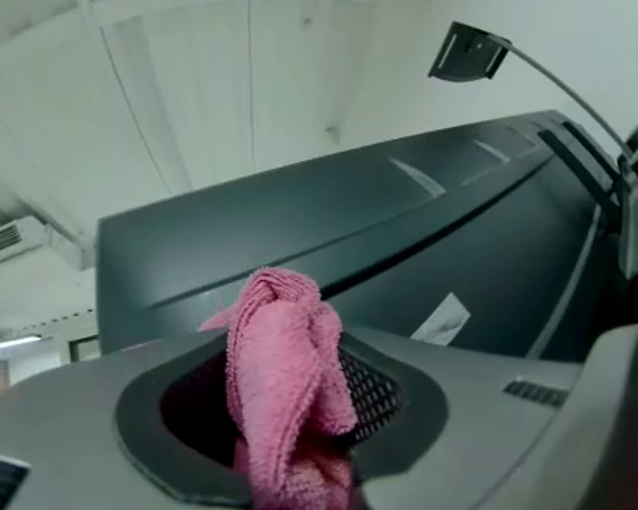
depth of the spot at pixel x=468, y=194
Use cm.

18.6

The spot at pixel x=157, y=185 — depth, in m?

1.410

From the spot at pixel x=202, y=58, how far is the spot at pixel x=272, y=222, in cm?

132.6

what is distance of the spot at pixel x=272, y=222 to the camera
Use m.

0.155

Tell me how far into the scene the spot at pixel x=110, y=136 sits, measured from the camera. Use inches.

35.9

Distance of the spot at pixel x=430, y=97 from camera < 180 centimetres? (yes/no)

Yes

